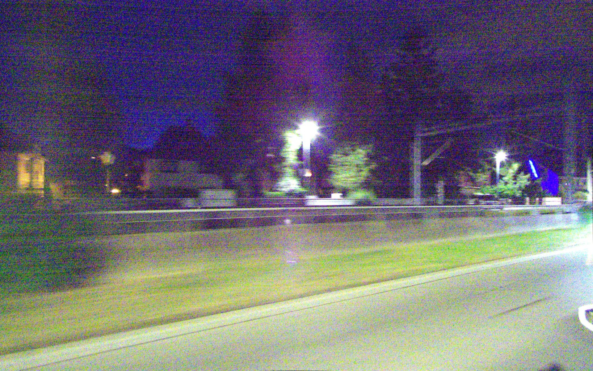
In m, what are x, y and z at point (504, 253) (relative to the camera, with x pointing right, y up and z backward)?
(4.68, -1.44, -6.92)

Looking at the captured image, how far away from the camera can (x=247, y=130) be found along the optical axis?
781 inches

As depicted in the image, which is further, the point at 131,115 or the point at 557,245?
the point at 131,115

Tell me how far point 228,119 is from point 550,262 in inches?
712

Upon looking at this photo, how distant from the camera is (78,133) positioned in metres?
4.56

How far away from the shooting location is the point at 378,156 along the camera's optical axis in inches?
1078

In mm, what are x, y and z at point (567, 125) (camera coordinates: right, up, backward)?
(12133, 2676, -13751)

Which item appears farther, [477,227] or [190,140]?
[190,140]

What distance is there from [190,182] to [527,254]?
33.5 meters

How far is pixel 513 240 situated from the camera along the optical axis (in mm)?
8492

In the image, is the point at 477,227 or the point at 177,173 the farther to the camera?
the point at 177,173

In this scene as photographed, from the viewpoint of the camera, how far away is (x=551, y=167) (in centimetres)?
7851

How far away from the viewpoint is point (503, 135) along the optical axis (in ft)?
139

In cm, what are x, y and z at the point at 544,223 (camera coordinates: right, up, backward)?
(936, -130, -1159)

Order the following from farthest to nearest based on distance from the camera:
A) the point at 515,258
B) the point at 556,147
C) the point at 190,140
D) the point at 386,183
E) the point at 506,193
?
the point at 506,193, the point at 190,140, the point at 386,183, the point at 556,147, the point at 515,258

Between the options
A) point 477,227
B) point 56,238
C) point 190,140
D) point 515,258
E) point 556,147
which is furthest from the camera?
point 190,140

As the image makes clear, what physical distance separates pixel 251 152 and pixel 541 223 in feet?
52.6

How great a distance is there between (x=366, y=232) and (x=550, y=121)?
42.9 ft

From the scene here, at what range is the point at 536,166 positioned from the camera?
79388 mm

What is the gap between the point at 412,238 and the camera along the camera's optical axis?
25.6ft

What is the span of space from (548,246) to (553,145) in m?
8.86

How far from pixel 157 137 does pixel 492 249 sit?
117ft

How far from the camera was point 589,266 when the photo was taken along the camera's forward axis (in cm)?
616
